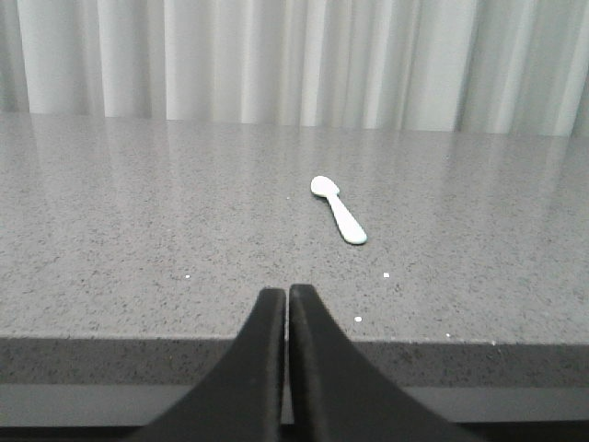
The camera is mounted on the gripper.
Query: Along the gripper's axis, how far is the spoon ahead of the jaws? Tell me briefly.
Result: Roughly 39.4 cm ahead of the tips.
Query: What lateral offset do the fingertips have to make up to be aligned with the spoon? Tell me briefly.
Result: Around 5.3 cm right.
